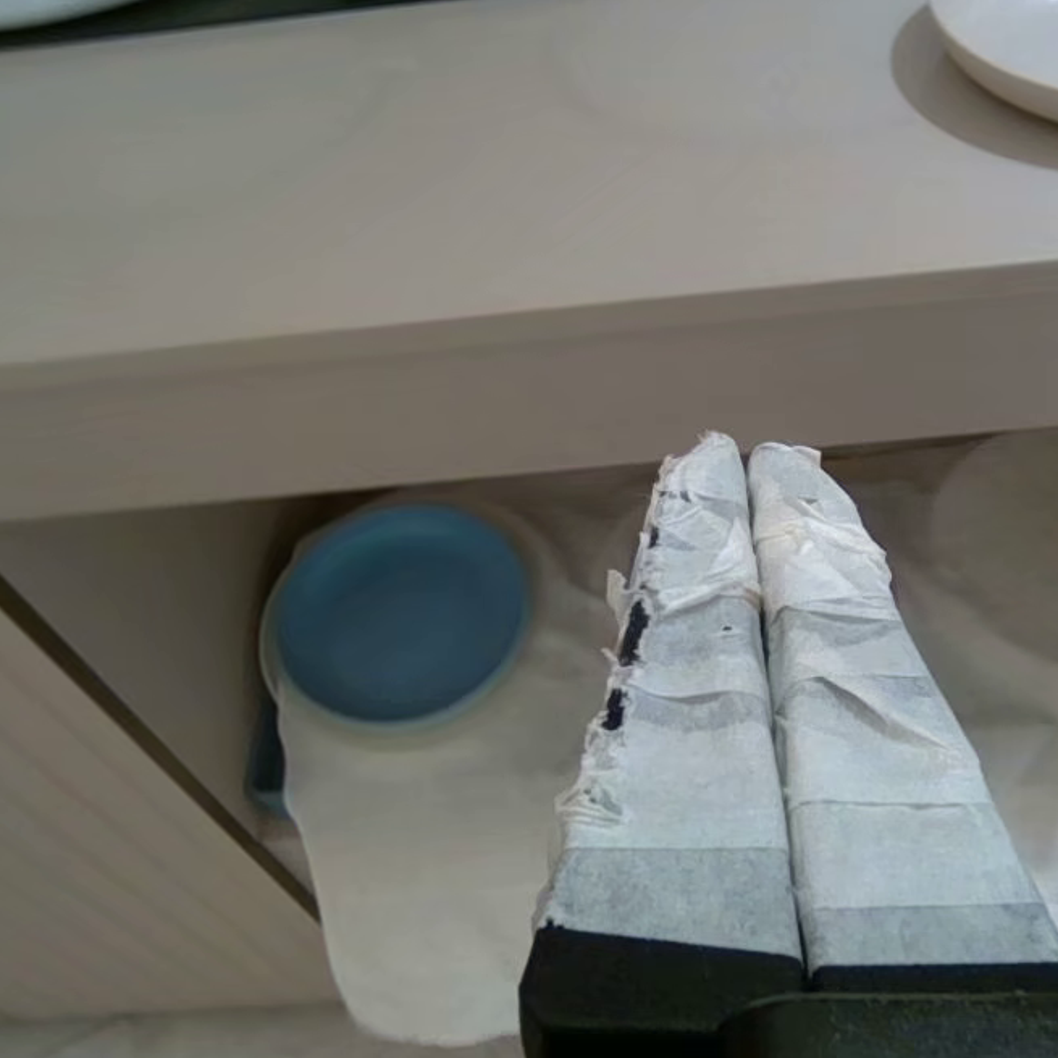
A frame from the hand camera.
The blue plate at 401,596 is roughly 198 mm across.
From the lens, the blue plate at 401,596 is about 854 mm away.
